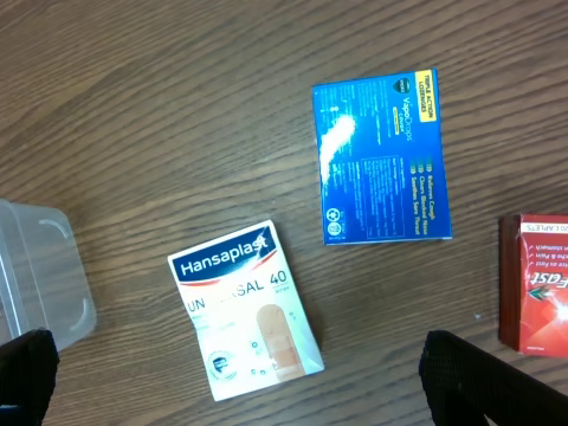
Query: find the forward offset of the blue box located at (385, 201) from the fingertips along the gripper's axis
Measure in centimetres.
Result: 16.4 centimetres
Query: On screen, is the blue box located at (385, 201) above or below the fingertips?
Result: above
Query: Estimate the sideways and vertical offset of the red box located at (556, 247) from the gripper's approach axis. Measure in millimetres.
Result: 196 millimetres to the right, then 45 millimetres down
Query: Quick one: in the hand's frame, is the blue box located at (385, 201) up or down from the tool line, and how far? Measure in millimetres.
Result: 29 millimetres down
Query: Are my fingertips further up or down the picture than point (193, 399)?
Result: up
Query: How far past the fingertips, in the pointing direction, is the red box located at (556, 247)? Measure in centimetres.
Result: 13.1 centimetres
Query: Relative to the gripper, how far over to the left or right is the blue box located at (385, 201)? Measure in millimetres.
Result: 100 millimetres to the right
